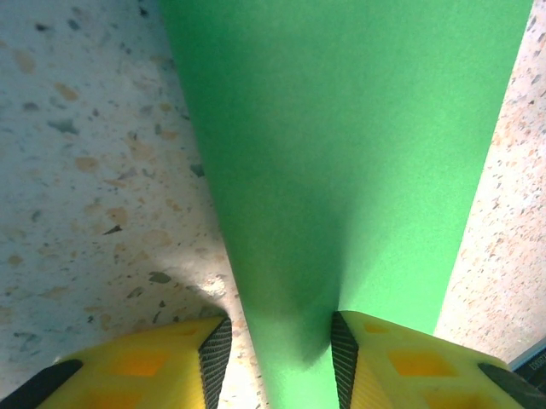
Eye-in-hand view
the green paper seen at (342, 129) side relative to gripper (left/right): right
